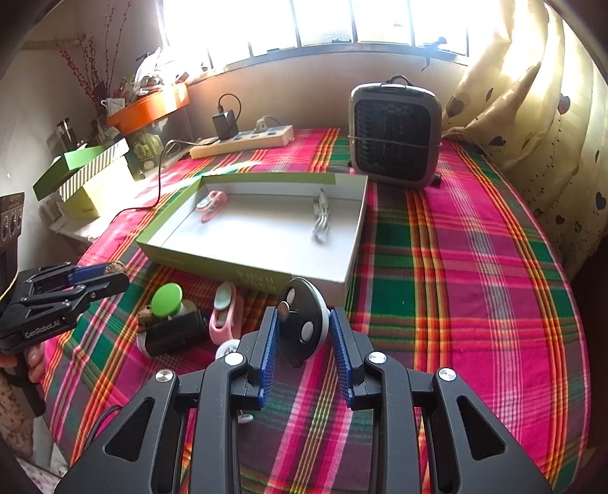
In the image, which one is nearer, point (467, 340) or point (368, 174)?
point (467, 340)

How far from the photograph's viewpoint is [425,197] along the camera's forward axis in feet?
0.86

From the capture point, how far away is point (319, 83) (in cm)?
46.5

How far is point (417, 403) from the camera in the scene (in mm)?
61

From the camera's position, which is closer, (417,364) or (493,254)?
(417,364)

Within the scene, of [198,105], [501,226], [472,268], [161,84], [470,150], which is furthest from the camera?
[198,105]

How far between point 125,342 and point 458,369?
29.8cm

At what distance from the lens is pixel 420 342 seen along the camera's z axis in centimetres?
14.8

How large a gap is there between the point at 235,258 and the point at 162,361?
0.13 m

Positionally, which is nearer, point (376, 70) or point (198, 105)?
point (376, 70)

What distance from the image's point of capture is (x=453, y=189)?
0.27m

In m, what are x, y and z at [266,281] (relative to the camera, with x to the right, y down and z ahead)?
(-0.028, 0.020, 0.182)

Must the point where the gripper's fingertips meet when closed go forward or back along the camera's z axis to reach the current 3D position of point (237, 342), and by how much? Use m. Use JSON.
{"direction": "forward", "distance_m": 0.023}

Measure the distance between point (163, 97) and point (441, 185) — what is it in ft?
2.23

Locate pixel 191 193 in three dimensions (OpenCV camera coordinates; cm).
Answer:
(-16.0, -8.9, 30.4)

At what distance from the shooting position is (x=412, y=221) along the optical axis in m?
0.24

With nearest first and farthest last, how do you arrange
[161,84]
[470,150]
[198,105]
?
[470,150]
[161,84]
[198,105]

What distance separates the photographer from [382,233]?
0.755 feet

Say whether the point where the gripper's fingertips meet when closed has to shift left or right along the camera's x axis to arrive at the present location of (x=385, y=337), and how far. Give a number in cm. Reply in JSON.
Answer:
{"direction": "right", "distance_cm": 5.9}

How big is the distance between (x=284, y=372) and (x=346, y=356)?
0.09 meters

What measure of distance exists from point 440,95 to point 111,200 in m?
0.83

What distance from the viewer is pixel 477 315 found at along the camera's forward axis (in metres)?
0.15

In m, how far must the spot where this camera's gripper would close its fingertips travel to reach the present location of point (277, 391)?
0.06

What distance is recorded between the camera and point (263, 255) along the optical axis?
23.1 centimetres

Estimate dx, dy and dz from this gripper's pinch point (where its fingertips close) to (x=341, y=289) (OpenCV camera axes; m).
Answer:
(0.026, -0.013, 0.029)

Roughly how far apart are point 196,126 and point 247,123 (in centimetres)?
19.0

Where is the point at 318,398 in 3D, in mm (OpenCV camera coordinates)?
(11, 95, 134)
